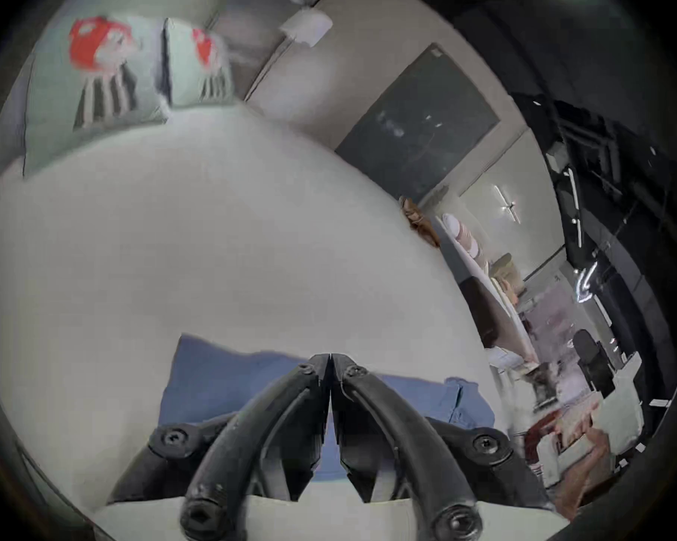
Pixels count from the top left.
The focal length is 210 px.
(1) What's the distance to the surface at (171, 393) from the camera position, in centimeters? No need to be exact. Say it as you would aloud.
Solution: thirteen centimetres
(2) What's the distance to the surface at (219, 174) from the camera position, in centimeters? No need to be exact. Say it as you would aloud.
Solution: thirty-six centimetres
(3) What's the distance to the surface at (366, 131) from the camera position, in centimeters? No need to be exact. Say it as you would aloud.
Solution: two hundred thirty-one centimetres
